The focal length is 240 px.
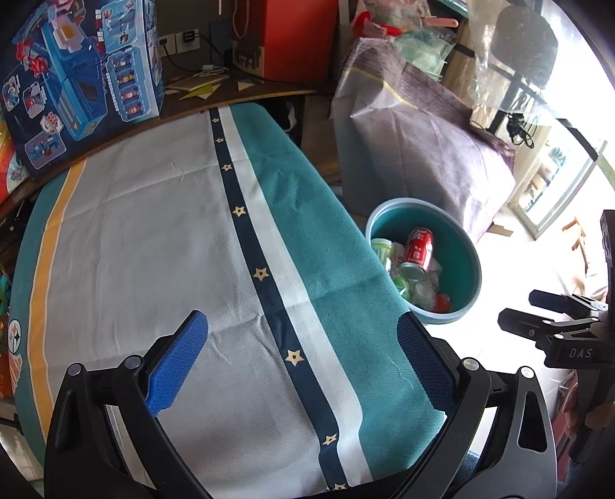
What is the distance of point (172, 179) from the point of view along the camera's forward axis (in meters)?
0.305

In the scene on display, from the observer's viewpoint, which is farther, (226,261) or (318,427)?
(226,261)

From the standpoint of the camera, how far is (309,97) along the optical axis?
1.680 ft

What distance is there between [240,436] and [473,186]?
1.915 ft

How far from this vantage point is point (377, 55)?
373mm

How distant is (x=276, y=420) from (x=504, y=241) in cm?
132.9

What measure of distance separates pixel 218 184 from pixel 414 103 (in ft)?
1.971

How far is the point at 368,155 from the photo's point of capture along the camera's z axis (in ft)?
1.663

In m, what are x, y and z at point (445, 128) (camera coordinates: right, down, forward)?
(0.386, -0.323, 0.480)

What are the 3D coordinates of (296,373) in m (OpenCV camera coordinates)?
(-0.003, 0.109, 0.187)

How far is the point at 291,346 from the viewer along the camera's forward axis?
0.200m

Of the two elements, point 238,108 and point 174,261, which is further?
point 238,108

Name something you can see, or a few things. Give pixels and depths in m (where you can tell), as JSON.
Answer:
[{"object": "striped tablecloth", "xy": [153, 250], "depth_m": 0.239}, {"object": "orange box", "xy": [296, 34]}, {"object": "red soda can", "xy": [418, 250], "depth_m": 0.375}, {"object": "blue toy box", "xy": [80, 80]}, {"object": "teal bin", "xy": [466, 253], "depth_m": 0.360}]

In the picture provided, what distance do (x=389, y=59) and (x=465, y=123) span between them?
14.14 inches

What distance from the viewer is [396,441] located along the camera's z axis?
0.165 metres

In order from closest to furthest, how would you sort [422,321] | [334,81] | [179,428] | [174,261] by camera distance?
[179,428]
[174,261]
[422,321]
[334,81]

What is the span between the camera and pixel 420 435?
0.169m

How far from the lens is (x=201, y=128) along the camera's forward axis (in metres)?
0.388
